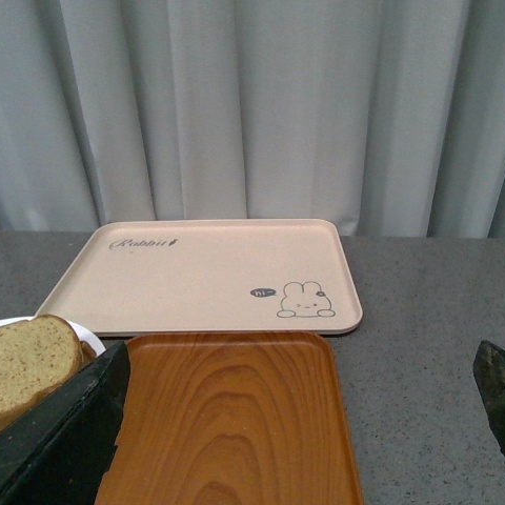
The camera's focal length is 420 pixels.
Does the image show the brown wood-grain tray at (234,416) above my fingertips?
no
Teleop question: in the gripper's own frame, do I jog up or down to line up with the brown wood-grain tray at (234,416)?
down
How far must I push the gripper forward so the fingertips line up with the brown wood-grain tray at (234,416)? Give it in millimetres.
172 mm
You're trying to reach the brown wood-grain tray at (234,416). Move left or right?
left
